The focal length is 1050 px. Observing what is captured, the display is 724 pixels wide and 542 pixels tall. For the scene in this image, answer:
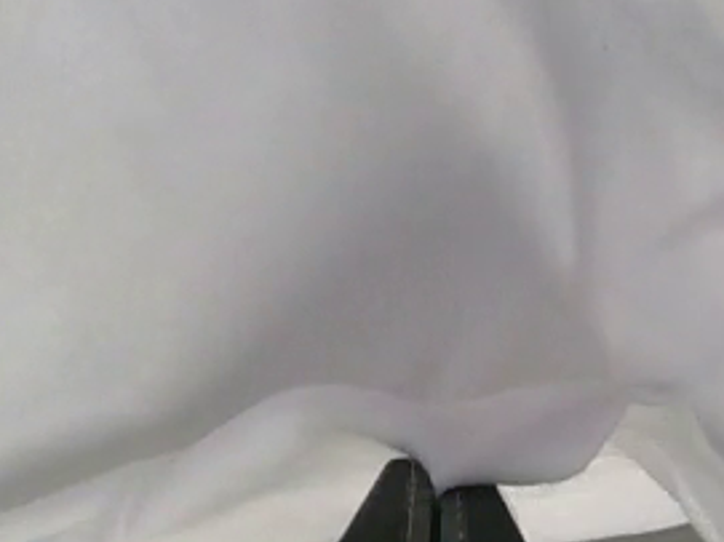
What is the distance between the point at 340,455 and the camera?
285 mm

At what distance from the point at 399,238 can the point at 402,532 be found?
0.570 ft

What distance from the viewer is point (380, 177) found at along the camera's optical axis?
27.3cm

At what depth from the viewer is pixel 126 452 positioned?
31.1 centimetres

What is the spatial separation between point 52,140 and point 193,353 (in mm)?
68

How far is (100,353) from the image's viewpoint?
0.302 m

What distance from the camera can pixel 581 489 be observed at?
0.287m

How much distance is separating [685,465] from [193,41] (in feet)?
0.537

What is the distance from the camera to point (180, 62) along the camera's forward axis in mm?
271

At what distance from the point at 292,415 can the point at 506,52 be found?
0.370ft

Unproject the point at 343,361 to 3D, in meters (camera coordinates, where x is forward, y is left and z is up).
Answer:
(0.292, 0.005, -0.025)

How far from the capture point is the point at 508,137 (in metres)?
0.263

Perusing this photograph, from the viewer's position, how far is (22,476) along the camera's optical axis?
1.049ft

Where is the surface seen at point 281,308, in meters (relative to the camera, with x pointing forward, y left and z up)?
(0.290, 0.021, -0.011)

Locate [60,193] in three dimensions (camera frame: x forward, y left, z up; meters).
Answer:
(0.288, 0.079, 0.020)

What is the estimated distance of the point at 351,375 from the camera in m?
0.292

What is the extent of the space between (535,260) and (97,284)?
0.120 metres

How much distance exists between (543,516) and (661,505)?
3.4 cm
